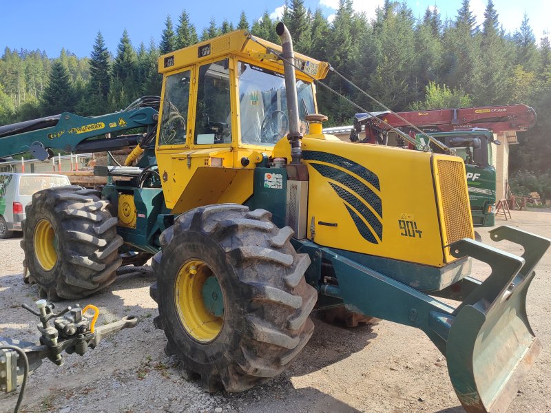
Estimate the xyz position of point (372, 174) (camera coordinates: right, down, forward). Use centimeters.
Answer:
(76, -25, 329)

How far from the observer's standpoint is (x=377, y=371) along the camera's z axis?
12.1ft

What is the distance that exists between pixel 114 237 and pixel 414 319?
381 cm

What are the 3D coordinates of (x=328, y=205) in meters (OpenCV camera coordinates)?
(0.45, -0.01, 3.54)

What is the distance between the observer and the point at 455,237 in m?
3.20

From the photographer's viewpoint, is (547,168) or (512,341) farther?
(547,168)

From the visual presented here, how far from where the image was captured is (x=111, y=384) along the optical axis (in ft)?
11.0

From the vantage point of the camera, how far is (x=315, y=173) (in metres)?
3.62

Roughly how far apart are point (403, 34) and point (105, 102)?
37626 mm

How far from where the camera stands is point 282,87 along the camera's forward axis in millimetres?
4543

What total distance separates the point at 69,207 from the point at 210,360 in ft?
9.91

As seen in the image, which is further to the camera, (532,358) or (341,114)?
(341,114)

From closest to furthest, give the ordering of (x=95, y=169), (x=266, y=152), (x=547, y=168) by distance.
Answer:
(x=266, y=152), (x=95, y=169), (x=547, y=168)

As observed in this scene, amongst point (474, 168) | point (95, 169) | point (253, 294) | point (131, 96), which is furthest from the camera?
point (131, 96)

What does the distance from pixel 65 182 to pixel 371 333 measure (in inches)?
384

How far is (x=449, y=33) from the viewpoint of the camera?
4250 cm

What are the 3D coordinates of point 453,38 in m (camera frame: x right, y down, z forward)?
(16.88, -15.97, 39.94)

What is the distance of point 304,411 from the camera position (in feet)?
9.94

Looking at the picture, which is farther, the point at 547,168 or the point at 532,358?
the point at 547,168

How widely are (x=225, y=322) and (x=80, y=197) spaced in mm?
3219

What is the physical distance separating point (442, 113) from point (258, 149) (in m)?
12.4

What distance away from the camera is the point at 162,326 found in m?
3.62

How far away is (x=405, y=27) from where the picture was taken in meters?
43.8
